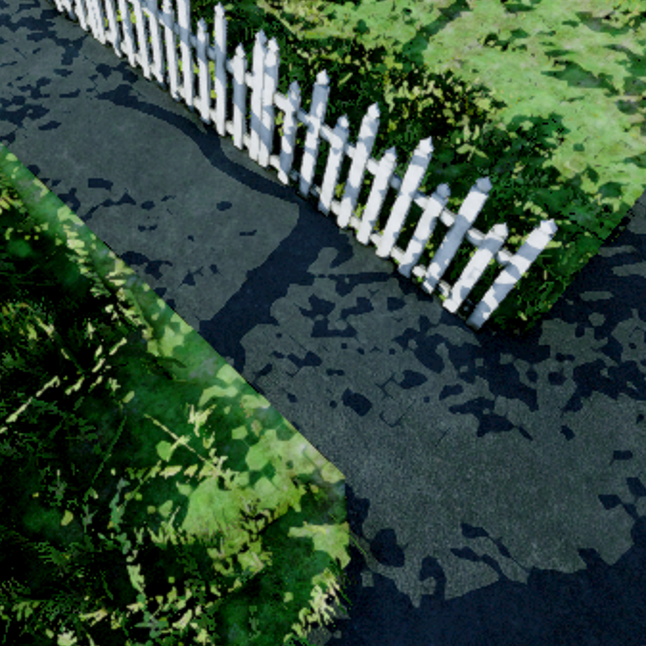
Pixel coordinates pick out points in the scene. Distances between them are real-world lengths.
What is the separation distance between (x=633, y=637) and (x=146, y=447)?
2511 mm

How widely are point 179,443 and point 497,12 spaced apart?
4.42 m

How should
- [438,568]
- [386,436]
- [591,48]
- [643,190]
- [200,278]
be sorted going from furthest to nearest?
[591,48]
[643,190]
[200,278]
[386,436]
[438,568]

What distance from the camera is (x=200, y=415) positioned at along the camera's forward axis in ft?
11.5

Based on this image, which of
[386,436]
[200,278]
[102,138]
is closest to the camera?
[386,436]

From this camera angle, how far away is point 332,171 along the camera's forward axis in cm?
379

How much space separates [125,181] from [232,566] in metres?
2.52

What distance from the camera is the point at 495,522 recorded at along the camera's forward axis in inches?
138

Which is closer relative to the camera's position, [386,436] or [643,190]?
[386,436]

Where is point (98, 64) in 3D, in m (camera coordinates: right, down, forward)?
(-1.83, -2.10, 4.54)

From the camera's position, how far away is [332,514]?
341cm

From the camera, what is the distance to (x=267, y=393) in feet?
11.8

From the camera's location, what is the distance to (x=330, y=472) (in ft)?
11.5

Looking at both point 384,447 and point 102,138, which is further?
point 102,138

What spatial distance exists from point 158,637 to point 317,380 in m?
1.49

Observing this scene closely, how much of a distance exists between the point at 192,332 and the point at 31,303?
3.19 feet

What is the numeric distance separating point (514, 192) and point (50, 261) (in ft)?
10.5

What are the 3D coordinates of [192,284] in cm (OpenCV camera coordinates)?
(-84, -25, 383)

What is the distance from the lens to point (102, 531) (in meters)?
3.23

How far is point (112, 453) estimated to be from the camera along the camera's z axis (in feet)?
11.1

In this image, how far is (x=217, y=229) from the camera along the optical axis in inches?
158

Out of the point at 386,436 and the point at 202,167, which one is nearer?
the point at 386,436

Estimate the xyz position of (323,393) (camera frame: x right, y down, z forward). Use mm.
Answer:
(-27, 382, 3658)
